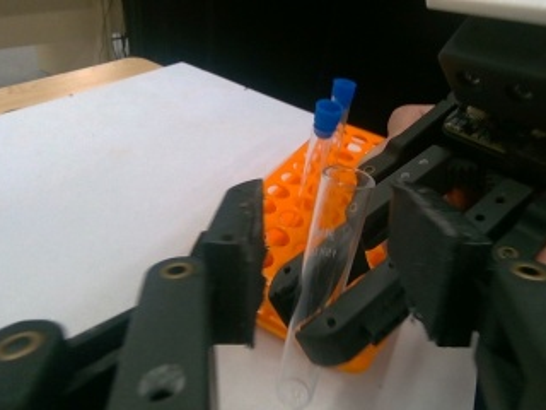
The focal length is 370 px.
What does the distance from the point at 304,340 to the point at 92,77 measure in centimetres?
55.9

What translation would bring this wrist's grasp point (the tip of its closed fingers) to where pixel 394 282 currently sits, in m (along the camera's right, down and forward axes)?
(0.023, 0.022, 0.003)

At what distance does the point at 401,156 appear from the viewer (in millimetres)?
162

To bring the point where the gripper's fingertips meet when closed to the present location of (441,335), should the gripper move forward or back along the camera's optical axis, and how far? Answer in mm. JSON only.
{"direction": "back", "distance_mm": 35}

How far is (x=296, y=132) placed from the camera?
0.465 meters

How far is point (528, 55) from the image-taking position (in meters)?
0.114

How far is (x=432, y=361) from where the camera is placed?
0.793 feet

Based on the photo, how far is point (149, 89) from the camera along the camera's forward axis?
0.504 meters

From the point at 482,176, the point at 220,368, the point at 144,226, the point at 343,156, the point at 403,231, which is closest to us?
the point at 403,231

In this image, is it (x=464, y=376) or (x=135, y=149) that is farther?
(x=135, y=149)

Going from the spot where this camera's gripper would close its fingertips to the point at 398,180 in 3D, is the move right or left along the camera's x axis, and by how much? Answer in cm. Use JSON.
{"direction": "right", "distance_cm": 3.7}

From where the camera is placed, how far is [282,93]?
1245mm

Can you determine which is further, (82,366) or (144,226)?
(144,226)

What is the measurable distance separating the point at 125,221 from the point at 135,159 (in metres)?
0.091

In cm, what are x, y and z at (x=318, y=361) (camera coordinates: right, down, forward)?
(1.4, 4.9, 11.5)

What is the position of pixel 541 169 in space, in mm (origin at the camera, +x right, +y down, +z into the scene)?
(92, -12, 121)

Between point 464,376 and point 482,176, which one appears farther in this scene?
point 464,376

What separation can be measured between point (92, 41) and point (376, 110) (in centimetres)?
134.2

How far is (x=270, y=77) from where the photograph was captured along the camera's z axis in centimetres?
125.1

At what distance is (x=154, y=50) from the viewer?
4.586ft

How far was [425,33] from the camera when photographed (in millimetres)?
900

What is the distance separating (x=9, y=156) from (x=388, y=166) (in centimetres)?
35.0

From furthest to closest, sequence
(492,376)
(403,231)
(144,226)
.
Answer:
(144,226) → (403,231) → (492,376)

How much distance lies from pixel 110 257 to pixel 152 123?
0.208 metres

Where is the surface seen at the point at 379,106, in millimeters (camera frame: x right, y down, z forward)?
(309, -283, 1055)

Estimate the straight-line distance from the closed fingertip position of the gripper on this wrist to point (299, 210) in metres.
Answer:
0.159

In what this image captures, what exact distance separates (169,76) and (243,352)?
44.4 cm
